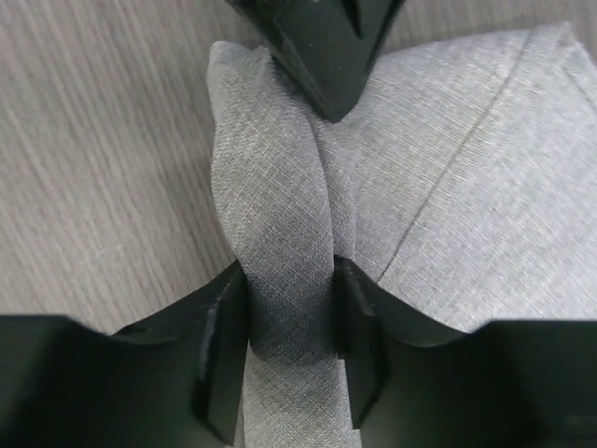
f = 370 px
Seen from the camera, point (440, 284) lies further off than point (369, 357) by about ten centimetres.
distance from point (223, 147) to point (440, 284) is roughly twelve centimetres
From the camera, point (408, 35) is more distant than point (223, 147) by four centimetres.
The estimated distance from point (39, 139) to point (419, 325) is fourteen centimetres.
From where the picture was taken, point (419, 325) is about eight centimetres away.
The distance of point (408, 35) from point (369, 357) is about fourteen centimetres.
